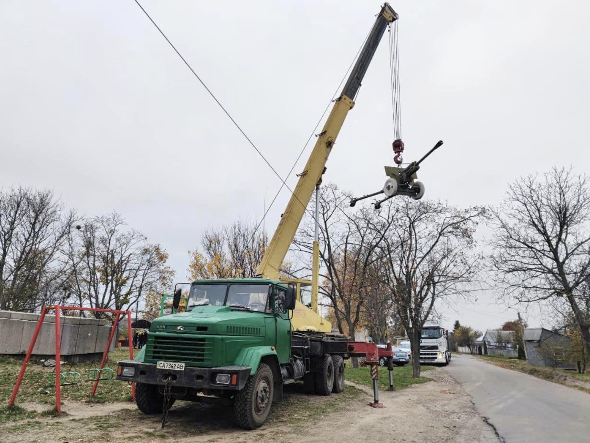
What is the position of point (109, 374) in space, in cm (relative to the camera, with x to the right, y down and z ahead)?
(-509, 420, 1066)

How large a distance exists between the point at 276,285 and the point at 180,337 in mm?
2333

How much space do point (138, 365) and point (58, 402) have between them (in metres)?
1.65

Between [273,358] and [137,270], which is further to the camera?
[137,270]

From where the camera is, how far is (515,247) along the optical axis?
23225mm

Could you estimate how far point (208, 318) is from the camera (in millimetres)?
6475

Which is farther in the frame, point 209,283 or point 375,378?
point 375,378

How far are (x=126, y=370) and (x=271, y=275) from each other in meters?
4.88

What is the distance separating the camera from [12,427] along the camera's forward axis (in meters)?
5.66

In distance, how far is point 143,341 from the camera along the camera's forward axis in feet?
57.8

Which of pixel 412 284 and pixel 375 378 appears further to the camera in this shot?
pixel 412 284

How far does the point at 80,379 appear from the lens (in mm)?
9668

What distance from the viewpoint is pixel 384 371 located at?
20.6 m

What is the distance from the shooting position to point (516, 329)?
217 ft

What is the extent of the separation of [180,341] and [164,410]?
1019mm

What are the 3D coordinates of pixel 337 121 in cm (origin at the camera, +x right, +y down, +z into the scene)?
(139, -323, 1257)

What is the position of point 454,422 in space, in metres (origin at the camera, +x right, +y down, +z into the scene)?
(3.19, 4.01, 7.78)

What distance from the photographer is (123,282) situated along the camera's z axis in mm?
35018

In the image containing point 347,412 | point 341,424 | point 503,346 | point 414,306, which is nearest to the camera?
point 341,424

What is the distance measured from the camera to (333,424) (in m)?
7.10

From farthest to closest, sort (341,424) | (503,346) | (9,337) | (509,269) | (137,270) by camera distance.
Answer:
(503,346), (137,270), (509,269), (9,337), (341,424)

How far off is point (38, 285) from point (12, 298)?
2.17 meters

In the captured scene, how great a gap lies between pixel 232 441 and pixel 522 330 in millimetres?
53468
